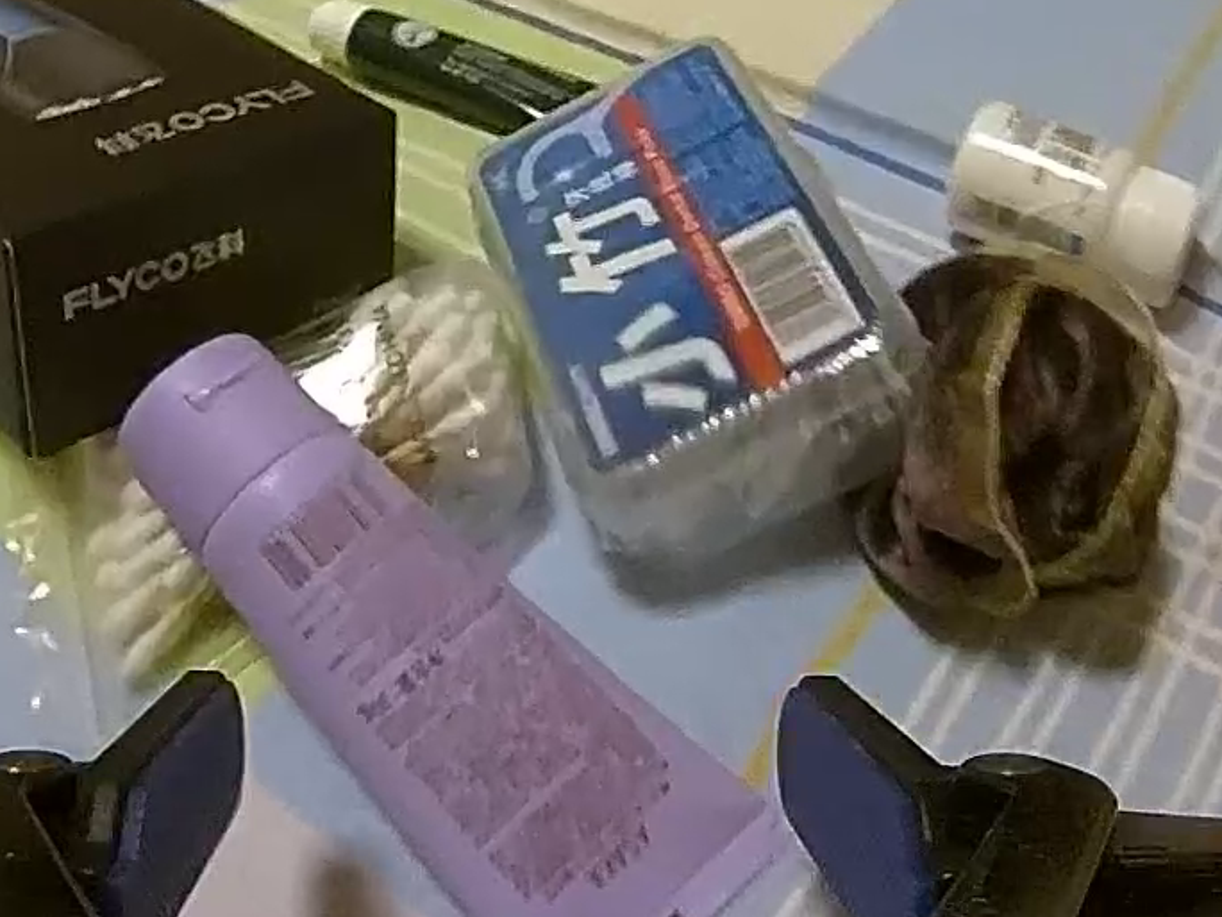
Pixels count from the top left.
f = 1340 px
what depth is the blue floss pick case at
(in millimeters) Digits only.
205
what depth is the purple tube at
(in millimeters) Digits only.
182
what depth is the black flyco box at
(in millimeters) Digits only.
206
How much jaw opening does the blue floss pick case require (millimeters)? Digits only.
54
